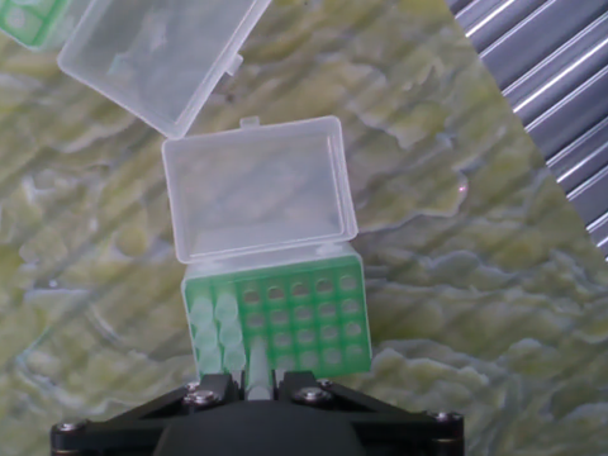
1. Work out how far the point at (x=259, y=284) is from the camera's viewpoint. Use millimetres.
Approximately 391 millimetres
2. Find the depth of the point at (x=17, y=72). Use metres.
Approximately 0.453 metres
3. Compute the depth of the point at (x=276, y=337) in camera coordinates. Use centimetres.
Approximately 39.8 centimetres
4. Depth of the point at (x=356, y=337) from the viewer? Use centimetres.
Approximately 40.7 centimetres
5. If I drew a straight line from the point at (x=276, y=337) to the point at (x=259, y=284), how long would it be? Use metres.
Approximately 0.040 metres
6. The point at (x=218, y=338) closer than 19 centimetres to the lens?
No
